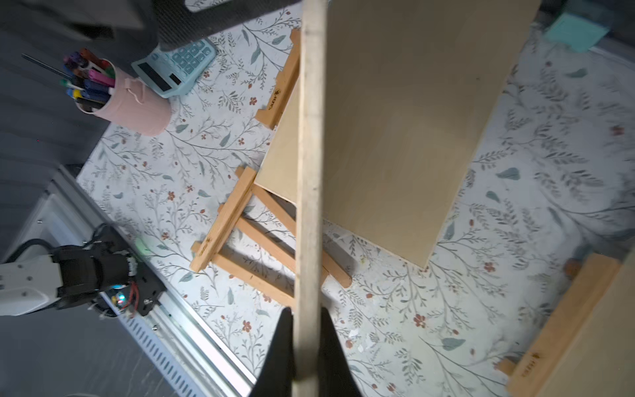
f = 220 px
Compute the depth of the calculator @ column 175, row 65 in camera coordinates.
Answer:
18.6 in
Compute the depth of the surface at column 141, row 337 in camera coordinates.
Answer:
17.8 in
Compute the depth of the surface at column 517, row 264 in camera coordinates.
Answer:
12.6 in
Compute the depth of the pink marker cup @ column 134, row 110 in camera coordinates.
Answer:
16.0 in
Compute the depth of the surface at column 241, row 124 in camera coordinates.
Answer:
17.6 in
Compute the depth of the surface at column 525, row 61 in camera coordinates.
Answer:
13.4 in
